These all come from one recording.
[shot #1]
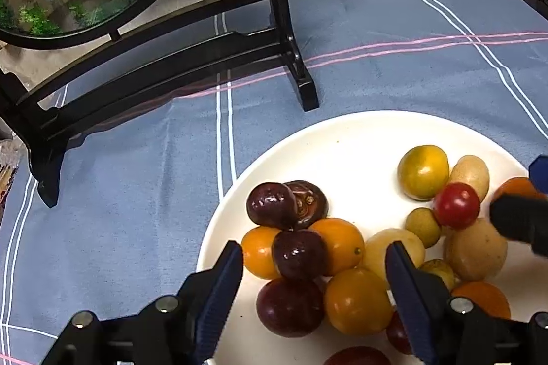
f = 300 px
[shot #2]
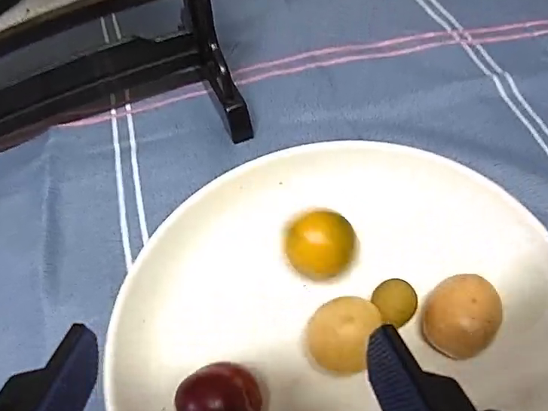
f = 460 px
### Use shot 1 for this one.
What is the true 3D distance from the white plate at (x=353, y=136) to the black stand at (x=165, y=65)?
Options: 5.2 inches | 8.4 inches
8.4 inches

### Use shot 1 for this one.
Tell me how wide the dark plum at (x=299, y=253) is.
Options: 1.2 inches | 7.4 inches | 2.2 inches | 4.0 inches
1.2 inches

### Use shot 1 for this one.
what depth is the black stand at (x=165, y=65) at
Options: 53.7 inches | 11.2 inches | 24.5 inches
11.2 inches

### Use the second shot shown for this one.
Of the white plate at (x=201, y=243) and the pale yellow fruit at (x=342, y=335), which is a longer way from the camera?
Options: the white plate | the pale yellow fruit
the white plate

